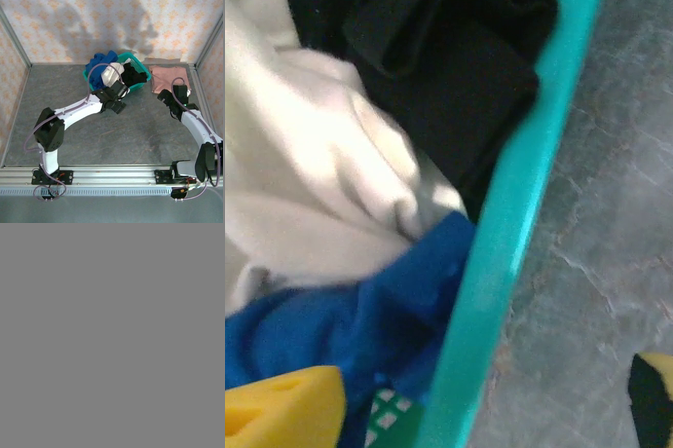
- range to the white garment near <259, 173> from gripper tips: 7.9 centimetres
